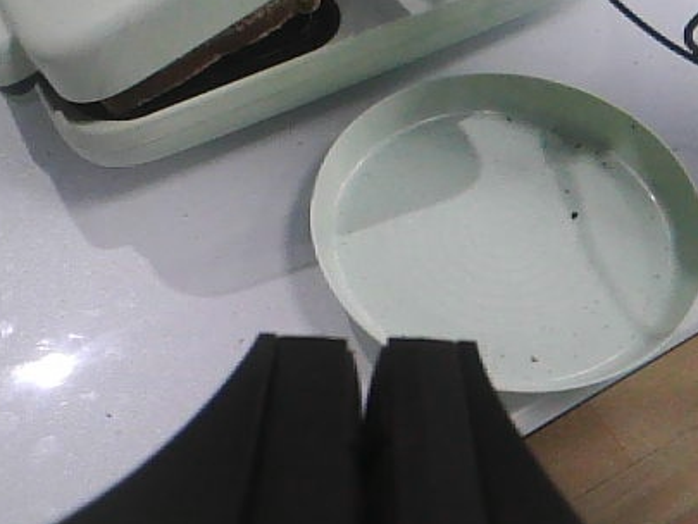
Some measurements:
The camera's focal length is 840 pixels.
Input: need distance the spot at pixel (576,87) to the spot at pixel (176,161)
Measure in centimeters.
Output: The distance from the spot at pixel (576,87) to the spot at pixel (176,161) is 21.2 cm.
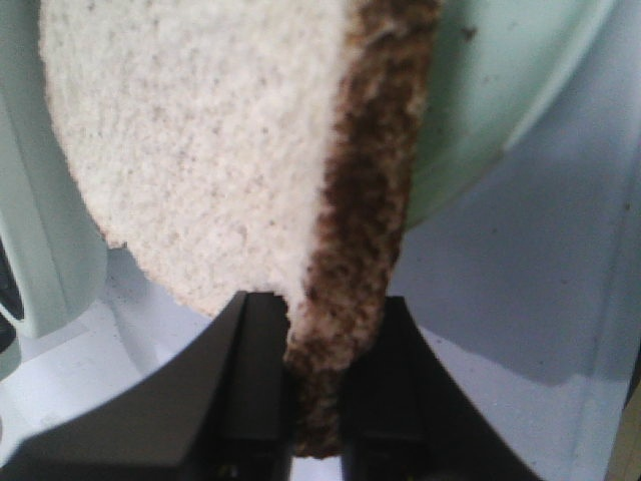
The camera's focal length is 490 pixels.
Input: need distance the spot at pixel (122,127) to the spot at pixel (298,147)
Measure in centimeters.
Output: The distance from the spot at pixel (122,127) to the spot at pixel (298,147) is 7.3 cm.
